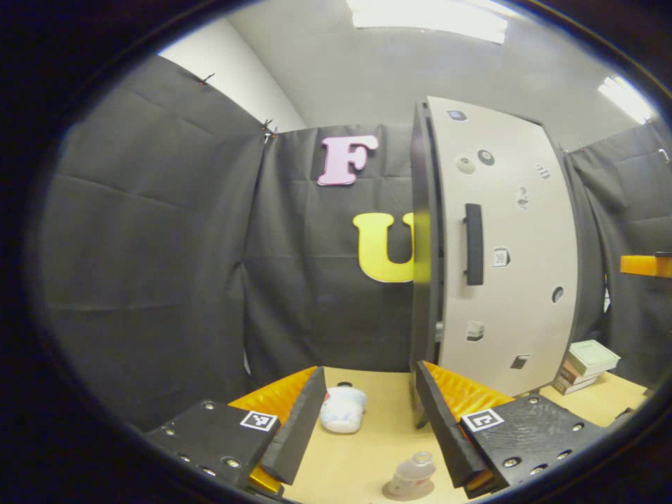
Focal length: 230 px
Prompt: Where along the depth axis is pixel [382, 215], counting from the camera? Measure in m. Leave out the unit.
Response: 0.964

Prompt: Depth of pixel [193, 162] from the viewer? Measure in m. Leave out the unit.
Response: 0.757

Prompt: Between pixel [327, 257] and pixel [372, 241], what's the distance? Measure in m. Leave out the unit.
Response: 0.214

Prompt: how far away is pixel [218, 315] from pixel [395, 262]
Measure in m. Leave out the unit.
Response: 0.813

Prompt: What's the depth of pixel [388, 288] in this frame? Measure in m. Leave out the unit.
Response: 0.918

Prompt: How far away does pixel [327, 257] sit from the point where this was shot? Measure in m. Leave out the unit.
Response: 0.995

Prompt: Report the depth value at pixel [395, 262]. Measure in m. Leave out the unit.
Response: 0.913

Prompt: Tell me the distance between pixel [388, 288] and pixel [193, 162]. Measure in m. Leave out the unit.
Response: 1.064

